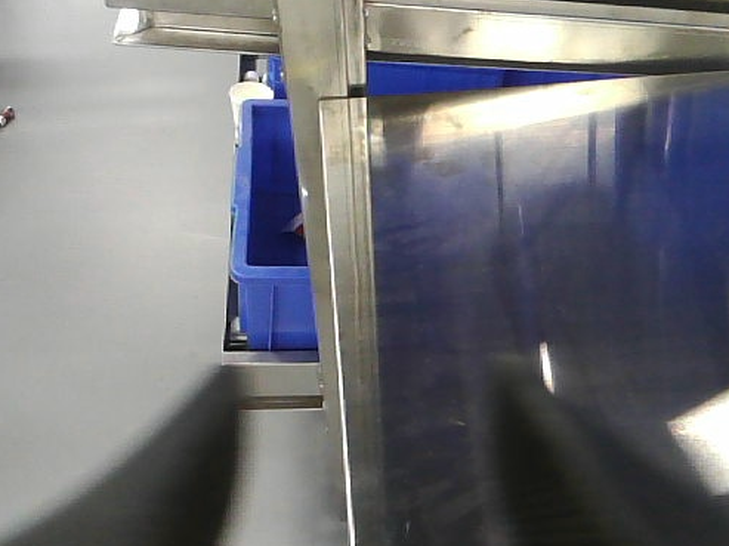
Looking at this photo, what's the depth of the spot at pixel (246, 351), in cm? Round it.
98
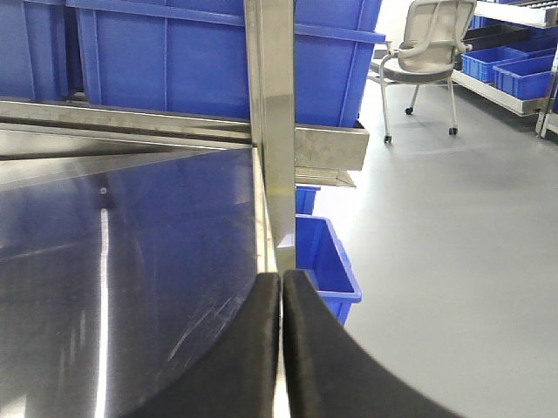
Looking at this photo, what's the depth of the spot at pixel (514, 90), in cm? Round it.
280
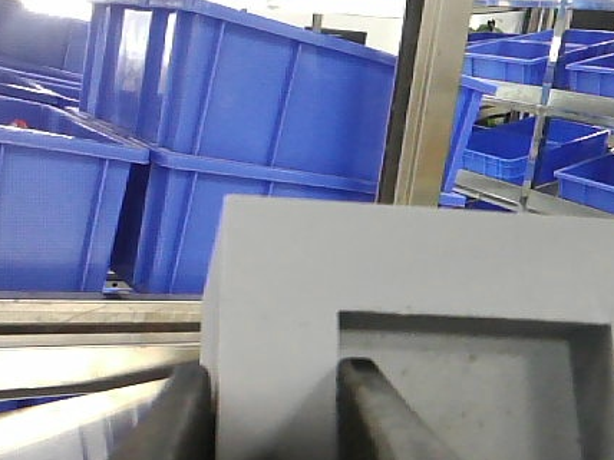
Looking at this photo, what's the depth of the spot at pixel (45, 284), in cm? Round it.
71
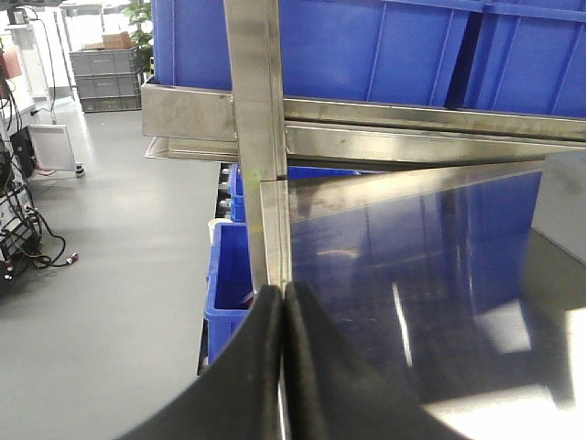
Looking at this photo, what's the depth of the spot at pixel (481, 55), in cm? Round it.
72
